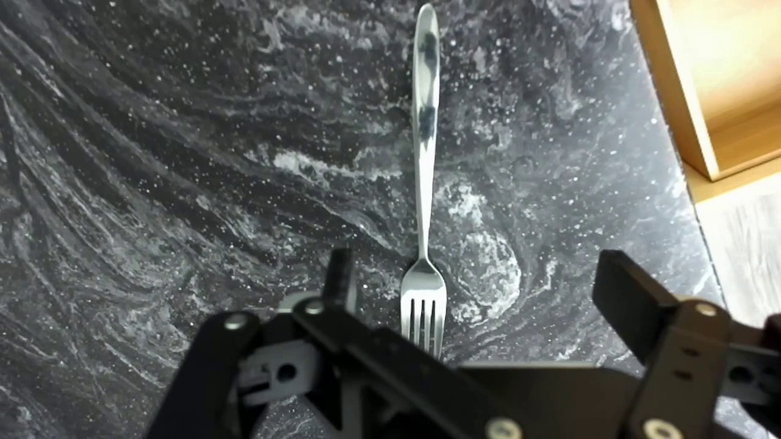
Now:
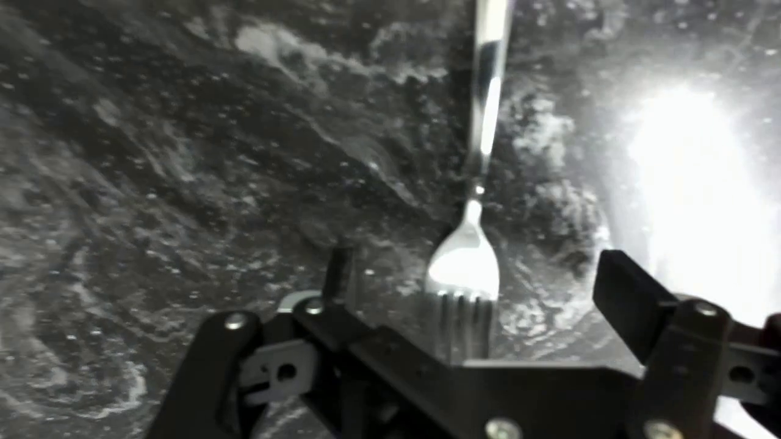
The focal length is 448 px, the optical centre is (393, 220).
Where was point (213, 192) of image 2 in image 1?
[267, 243]
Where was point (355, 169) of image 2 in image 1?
[351, 228]
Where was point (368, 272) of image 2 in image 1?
[364, 286]
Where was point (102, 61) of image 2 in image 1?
[198, 175]
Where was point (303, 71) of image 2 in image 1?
[314, 176]
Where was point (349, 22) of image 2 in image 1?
[339, 148]
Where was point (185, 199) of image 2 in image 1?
[251, 247]
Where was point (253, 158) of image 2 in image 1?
[289, 224]
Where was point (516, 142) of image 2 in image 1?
[450, 211]
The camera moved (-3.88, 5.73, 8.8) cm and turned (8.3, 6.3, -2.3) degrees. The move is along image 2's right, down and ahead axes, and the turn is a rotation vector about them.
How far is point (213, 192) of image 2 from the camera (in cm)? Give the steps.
In image 1: (267, 243)
Lens distortion: small
With the camera's turn undone = (267, 243) rotated by (-8.3, -6.3, 2.3) degrees = (207, 305)
Shift in y = 305 - 192 = 113 px
Pixels from centre = 305 - 220 = 85 px
Depth = (focal length * move down - pixels from centre * move ahead) / shift = (448 * 5.73 - 85 * 8.8) / 113 = (2567.04 - 748) / 113 = 1819.04 / 113 = 16.1 cm
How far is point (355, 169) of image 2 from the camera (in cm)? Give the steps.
In image 1: (351, 228)
Lens distortion: small
With the camera's turn undone = (351, 228) rotated by (-8.3, -6.3, 2.3) degrees = (298, 292)
Shift in y = 292 - 169 = 123 px
Pixels from centre = 292 - 220 = 72 px
Depth = (focal length * move down - pixels from centre * move ahead) / shift = (448 * 5.73 - 72 * 8.8) / 123 = (2567.04 - 633.6) / 123 = 1933.44 / 123 = 15.7 cm
